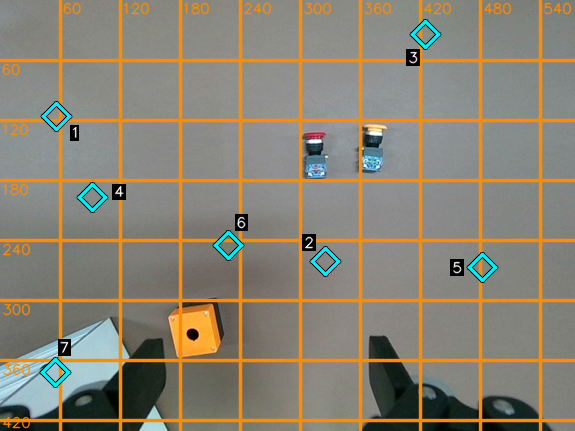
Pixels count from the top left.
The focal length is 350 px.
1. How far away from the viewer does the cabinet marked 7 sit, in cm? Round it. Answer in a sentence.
The cabinet marked 7 sits about 49 cm away.
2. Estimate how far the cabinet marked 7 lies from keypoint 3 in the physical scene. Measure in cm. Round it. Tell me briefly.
About 77 cm, straight-line.
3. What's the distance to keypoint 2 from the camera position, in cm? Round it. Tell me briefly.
63 cm, roughly.
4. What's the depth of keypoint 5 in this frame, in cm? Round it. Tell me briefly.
62 cm, roughly.
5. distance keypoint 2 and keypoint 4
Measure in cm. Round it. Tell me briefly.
Close to 44 cm.
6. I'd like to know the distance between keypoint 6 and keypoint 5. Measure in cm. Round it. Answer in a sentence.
I'd say 46 cm.
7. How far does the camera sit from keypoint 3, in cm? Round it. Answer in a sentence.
Its depth is about 57 cm.
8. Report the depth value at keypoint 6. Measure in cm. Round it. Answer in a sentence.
I'd estimate 63 cm.
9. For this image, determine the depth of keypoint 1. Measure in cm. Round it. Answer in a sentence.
The depth is 61 cm.
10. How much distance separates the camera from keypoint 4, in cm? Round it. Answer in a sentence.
The depth is 63 cm.
